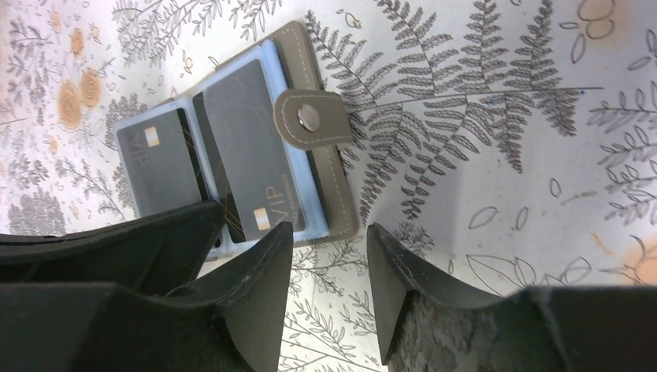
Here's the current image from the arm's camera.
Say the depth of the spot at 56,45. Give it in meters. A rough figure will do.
Its depth is about 0.28 m.

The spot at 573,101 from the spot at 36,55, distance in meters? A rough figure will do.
About 0.41 m.

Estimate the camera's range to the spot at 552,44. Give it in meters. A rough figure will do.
0.11 m, roughly.

